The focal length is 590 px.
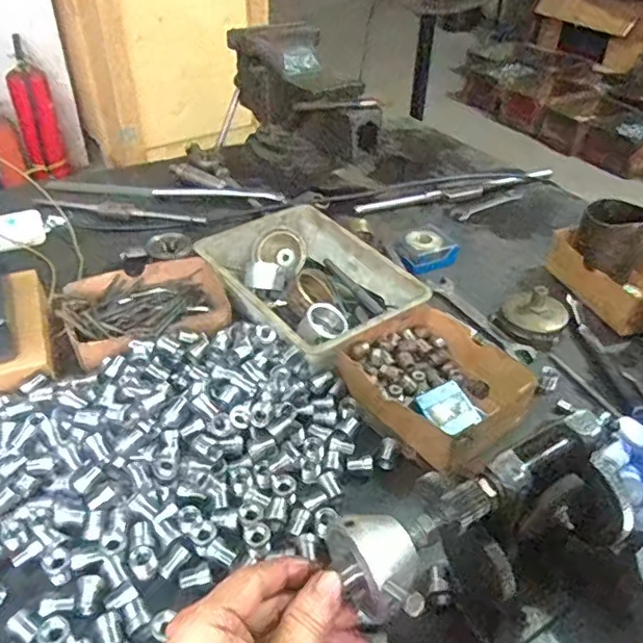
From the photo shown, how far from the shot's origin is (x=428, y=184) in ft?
3.21

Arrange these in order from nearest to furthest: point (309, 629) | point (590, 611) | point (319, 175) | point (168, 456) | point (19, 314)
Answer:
point (309, 629) → point (590, 611) → point (168, 456) → point (19, 314) → point (319, 175)

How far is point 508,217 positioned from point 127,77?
5.206ft

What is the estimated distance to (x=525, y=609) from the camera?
1.472 ft

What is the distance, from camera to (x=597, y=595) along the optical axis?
46.6cm

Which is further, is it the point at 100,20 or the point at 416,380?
the point at 100,20

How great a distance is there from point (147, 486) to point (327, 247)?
15.74 inches

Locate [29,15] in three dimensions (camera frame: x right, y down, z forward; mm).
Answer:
(-989, -1039, 2012)

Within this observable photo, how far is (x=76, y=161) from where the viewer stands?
7.750 feet

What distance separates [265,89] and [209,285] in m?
0.50

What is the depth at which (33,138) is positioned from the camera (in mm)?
2164

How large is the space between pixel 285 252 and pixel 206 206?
0.22 meters

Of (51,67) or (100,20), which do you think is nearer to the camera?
(100,20)

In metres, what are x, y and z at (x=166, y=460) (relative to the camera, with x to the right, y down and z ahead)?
(-0.134, 0.121, 0.516)

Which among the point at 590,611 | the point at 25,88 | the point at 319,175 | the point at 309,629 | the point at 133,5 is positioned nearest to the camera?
the point at 309,629

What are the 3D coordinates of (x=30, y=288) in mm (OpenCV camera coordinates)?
(-317, -36, 647)

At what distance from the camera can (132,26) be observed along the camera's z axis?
189.8 cm

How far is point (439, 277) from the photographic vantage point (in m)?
0.79

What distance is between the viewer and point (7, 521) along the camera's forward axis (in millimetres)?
486

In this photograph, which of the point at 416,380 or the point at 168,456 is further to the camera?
the point at 416,380

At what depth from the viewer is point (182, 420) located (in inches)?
21.17

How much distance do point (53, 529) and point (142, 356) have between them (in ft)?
0.59

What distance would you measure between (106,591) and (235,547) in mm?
99
